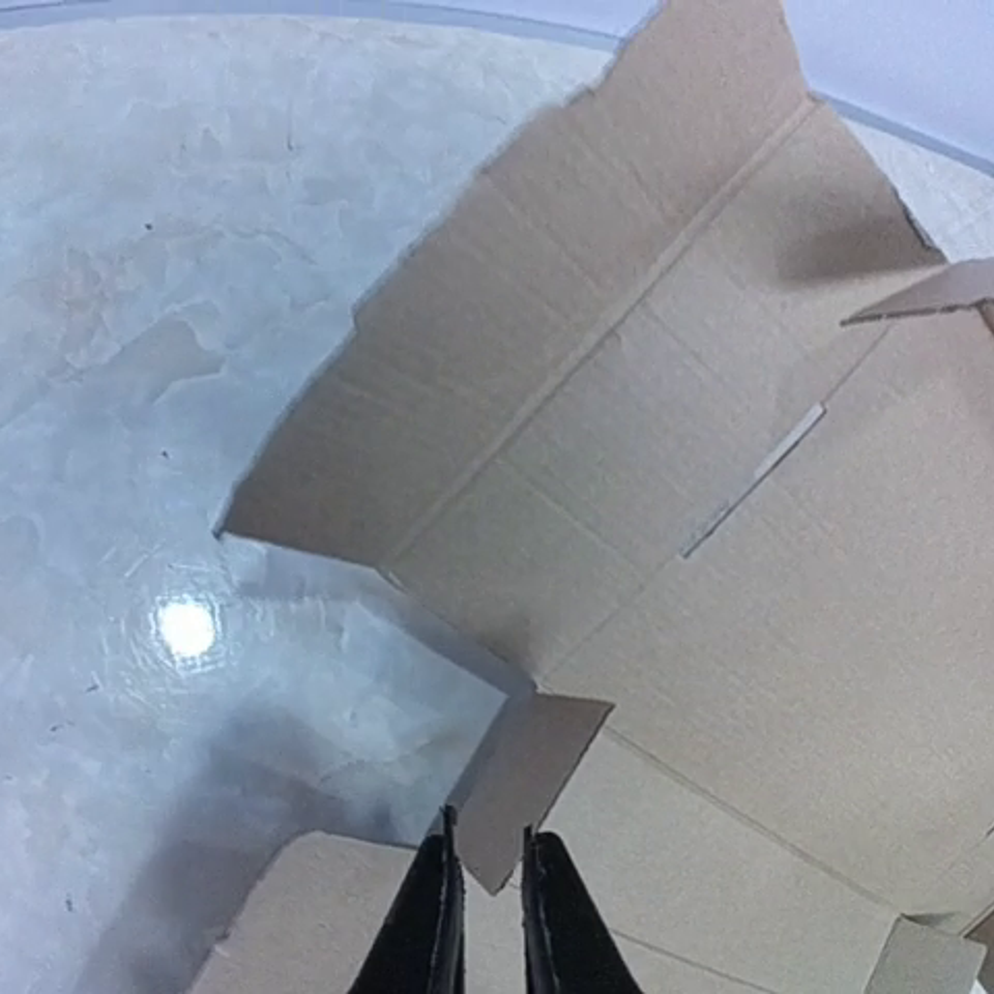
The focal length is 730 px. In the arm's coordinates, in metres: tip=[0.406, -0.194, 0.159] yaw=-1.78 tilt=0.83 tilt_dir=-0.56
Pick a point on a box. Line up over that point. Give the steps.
Box: pixel (781, 485)
Going straight down, the gripper lands at: (331, 782)
Error right in the picture ≈ 0.108 m
Error up in the picture ≈ 0.081 m
Picture right, in the arm's axes = (cos(yaw), sin(yaw)) = (cos(-1.78), sin(-1.78)) = (-0.208, -0.978)
Picture up, in the arm's axes = (-sin(yaw), cos(yaw)) = (0.978, -0.208)
Move = error right * picture right + error up * picture up = 0.108 * (-0.208, -0.978) + 0.081 * (0.978, -0.208) = (0.057, -0.122) m
Goal = tip + move = (0.406, -0.194) + (0.057, -0.122) = (0.463, -0.316) m
Length of the move = sqrt(0.057^2 + (-0.122)^2) = 0.135 m
Lined up before moving (within 0.02 m)? 0.135 >= 0.02, so no
